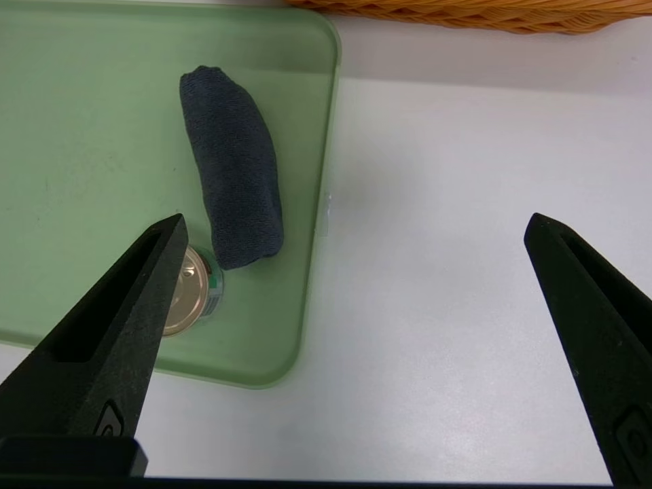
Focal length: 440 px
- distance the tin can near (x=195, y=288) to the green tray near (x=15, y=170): 19.4 cm
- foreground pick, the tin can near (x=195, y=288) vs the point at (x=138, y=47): the tin can near (x=195, y=288)
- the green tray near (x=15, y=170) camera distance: 34.2 cm
